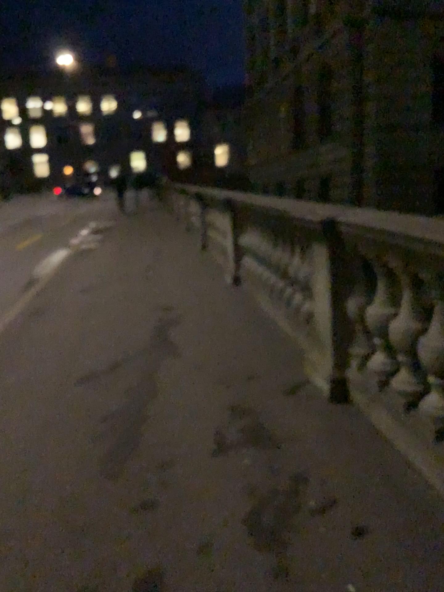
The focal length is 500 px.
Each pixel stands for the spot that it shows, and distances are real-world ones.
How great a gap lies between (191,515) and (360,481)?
0.72 m

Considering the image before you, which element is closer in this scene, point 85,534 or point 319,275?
point 85,534

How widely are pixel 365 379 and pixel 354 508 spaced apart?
31.5 inches

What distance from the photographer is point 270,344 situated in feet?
12.7

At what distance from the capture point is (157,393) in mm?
3236

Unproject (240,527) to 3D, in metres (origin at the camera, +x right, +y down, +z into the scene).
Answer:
(0.08, 0.92, 1.94)

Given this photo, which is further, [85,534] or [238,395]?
[238,395]

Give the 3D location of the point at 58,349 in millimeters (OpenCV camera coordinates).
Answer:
(-1386, 507, 4266)

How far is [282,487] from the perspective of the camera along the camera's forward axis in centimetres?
214

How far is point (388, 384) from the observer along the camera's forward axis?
2.46m

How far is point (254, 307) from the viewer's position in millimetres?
4871

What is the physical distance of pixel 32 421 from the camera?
2998 mm

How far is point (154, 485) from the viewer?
2.24 meters

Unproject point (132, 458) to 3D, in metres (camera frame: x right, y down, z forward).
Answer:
(-0.44, 0.84, 2.49)

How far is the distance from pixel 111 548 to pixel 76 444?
0.88 m

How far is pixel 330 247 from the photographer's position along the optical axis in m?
2.81

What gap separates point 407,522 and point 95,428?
1.71 meters

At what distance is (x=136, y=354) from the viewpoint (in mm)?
3996

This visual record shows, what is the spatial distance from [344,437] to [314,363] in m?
0.90

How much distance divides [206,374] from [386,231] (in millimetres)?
1744
